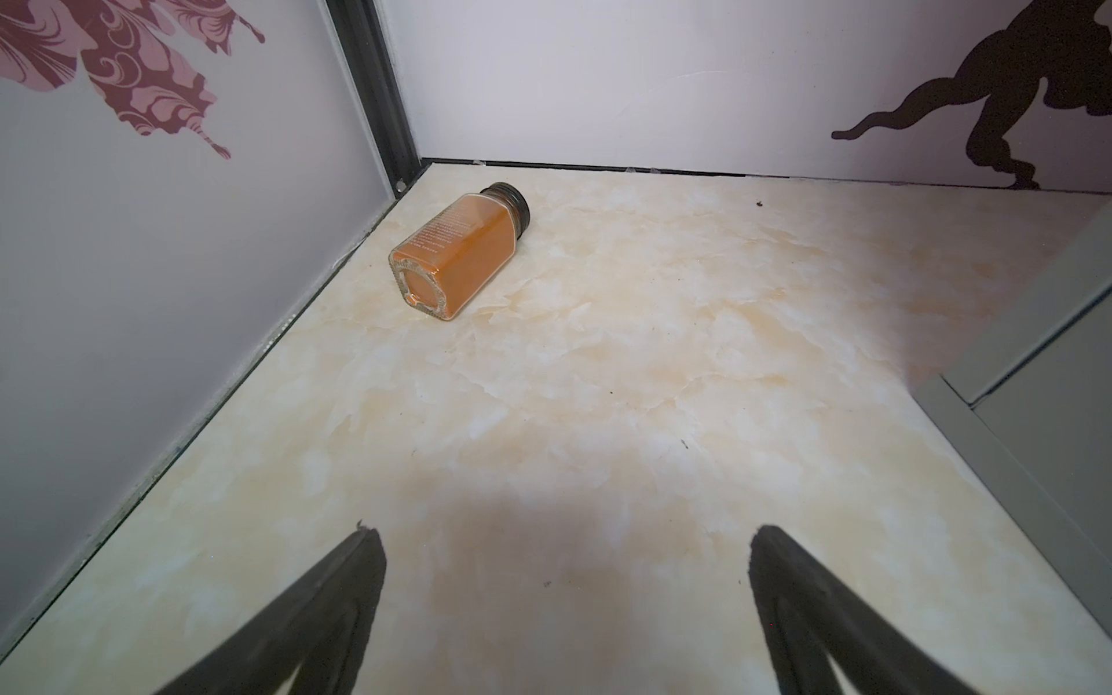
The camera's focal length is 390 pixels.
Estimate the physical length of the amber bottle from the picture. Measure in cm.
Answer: I make the amber bottle about 11.2 cm.
